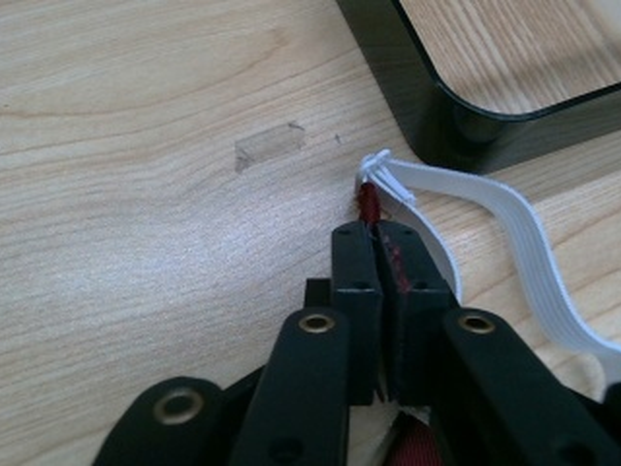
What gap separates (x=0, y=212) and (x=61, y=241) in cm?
1.9

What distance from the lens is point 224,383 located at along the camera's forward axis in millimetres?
103

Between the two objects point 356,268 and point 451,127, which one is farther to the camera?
point 451,127

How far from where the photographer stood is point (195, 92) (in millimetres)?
133

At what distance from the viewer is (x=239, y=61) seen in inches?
5.40

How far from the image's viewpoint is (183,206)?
119 millimetres

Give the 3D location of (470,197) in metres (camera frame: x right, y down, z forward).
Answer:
(0.046, -0.010, 0.119)

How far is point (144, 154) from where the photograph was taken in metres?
0.124

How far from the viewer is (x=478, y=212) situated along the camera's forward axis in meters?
0.120

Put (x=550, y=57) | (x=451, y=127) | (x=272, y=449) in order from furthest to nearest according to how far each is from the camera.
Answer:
(x=550, y=57) → (x=451, y=127) → (x=272, y=449)

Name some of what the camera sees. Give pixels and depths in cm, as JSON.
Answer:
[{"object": "white elastic strap", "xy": [540, 270], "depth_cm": 10.9}]

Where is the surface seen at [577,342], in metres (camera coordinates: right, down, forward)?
(0.070, 0.029, 0.106)

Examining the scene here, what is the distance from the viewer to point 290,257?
0.376 feet

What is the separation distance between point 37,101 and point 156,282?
69 mm

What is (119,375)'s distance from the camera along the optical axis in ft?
0.340

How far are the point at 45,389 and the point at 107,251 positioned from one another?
36mm

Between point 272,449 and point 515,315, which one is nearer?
point 272,449

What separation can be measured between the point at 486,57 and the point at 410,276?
0.090 metres
